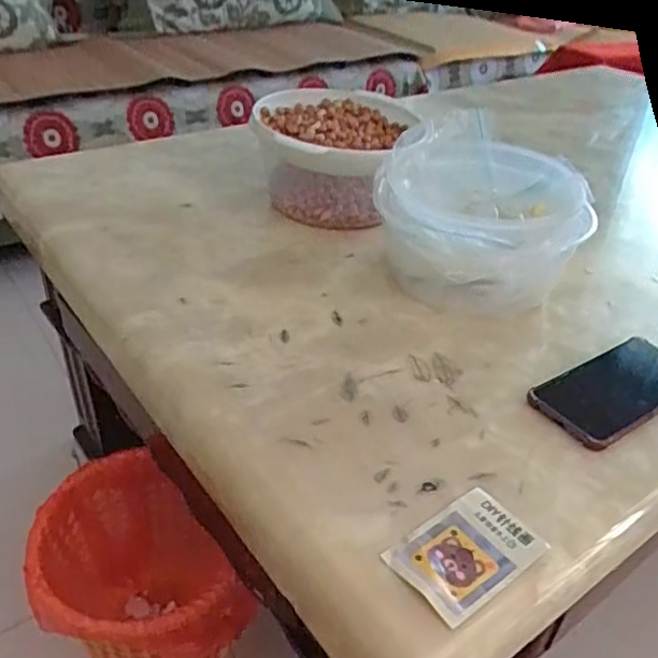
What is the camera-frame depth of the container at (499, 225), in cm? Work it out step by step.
Edges: (375, 208), (594, 208)
Real size across the view ≈ 24.2 cm
Size in the image = 594 − 375 = 219 px
Focal length ≈ 650 px
Distance from the camera = focal length × real size ÷ size in the image = 650 × 24.2 ÷ 219 = 71.8 cm
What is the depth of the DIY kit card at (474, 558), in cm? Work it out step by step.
Edges: (420, 594), (513, 514)
Real size across the view ≈ 8.2 cm
Size in the image = √((513 − 420)² + (594 − 514)²) = 123 px
Distance from the camera = focal length × real size ÷ size in the image = 650 × 8.2 ÷ 123 = 43.3 cm
